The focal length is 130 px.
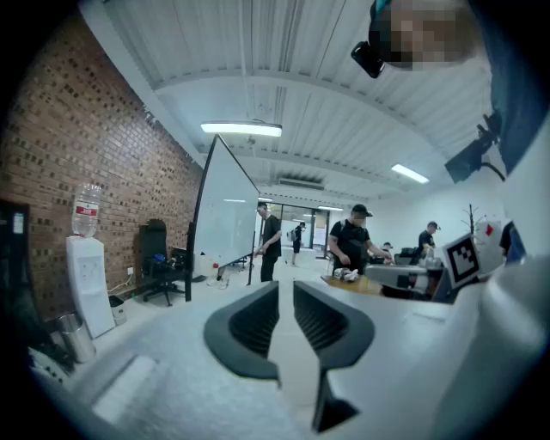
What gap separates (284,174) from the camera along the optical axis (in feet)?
10.152

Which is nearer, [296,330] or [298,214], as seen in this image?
[296,330]

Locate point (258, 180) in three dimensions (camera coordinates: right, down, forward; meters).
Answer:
(-0.516, -1.066, 3.449)

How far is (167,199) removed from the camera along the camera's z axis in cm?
154.9

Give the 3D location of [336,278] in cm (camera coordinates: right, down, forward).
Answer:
(54.0, 54.1, 105.8)

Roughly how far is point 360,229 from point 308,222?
306.3 centimetres

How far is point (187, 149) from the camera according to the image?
1.757 metres

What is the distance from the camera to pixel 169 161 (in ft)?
4.748

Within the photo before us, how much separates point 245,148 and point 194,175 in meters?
1.087

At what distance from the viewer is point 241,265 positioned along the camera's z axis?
10.005ft

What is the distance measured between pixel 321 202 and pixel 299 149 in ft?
8.068

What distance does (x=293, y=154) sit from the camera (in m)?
2.270

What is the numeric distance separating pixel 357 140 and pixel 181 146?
2.720 m

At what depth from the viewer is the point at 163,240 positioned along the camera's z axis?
138.2cm

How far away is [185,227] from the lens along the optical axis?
207.8 cm

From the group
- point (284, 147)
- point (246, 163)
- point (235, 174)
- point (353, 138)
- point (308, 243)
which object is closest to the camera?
point (235, 174)

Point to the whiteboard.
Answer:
[226, 215]
